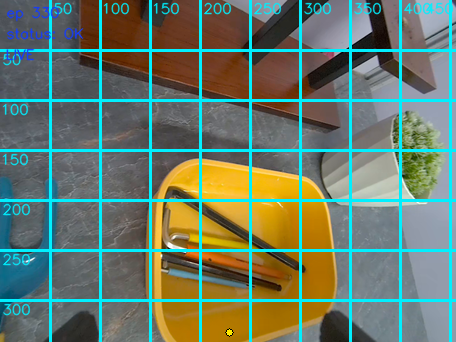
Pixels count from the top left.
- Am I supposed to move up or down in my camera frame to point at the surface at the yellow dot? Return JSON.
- {"value": "down"}
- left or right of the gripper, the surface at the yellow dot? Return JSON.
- {"value": "right"}
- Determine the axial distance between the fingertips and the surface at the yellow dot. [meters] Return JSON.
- {"value_m": 0.082}
